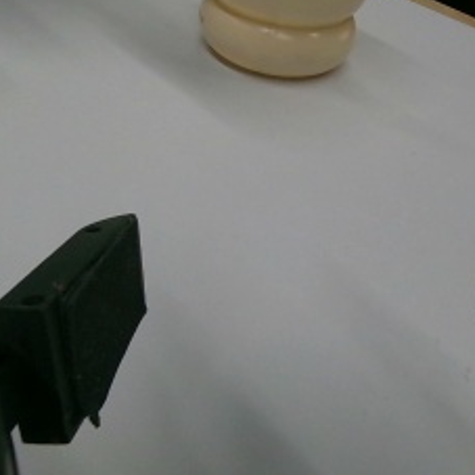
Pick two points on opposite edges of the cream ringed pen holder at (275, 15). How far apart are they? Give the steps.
Real size ≈ 9.4 cm
Edges: (201, 25), (354, 25)
Apparent size = 354 - 201 = 153 px
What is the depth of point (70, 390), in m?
0.069
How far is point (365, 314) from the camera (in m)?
0.169
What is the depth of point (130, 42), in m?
0.289
